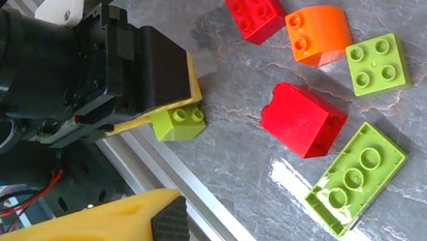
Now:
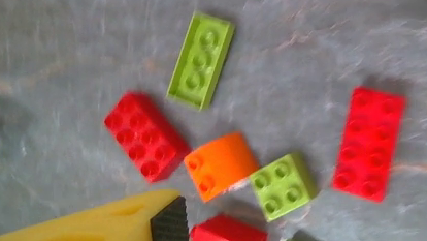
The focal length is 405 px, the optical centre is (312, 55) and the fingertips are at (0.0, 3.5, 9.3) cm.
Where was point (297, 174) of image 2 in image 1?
[397, 54]
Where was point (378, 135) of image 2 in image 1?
out of view
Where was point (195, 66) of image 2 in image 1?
out of view
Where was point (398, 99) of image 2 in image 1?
out of view
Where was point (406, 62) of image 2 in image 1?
out of view
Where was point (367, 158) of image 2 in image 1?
out of view
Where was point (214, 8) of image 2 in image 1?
out of view
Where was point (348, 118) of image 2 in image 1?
out of view
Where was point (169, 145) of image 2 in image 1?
[271, 8]
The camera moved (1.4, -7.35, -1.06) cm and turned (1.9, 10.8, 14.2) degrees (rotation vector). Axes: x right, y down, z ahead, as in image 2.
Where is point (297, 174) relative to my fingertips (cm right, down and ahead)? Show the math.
Same point in image 1: (397, 54)
Lens distortion: small
With the camera's turn undone = (397, 54) rotated by (-1.9, -10.8, -14.2) degrees = (319, 56)
Shift in y = 56 − 174 = -118 px
Pixels from centre = 56 − 55 = 1 px
Depth = (focal length × move down − pixels from centre × move ahead) ÷ shift = (405 × (-7.35) − 1 × (-1.06)) ÷ (-118) = (-2976.75 − (-1.06)) ÷ (-118) = -2975.69 ÷ (-118) = 25.2 cm
Right of the camera = (x − centre x) × depth ÷ focal length = (297 − 312) × 25.2 ÷ 405 = -0.9 cm
Down from the camera = (y − centre y) × depth ÷ focal length = (174 − 55) × 25.2 ÷ 405 = 7.4 cm
Offset = (right, down, depth) − fingertips = (-0.9, 7.4, 25.2) − (0.0, 3.5, 9.3) = (-0.9, 3.9, 15.9) cm
If I closed now, would that point be between the fingertips? no
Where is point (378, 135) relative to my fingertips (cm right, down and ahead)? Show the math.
Same point in image 1: out of view, so can't triangulate
Estimated depth ≈ 23.9 cm
Right of the camera = (x − centre x) × depth ÷ focal length = (378 − 312) × 23.9 ÷ 405 = 3.9 cm
Down from the camera = (y − centre y) × depth ÷ focal length = (135 − 55) × 23.9 ÷ 405 = 4.7 cm
Offset = (right, down, depth) − fingertips = (3.9, 4.7, 23.9) − (0.0, 3.5, 9.3) = (3.9, 1.2, 14.6) cm
If I closed now, would that point be between the fingertips? no
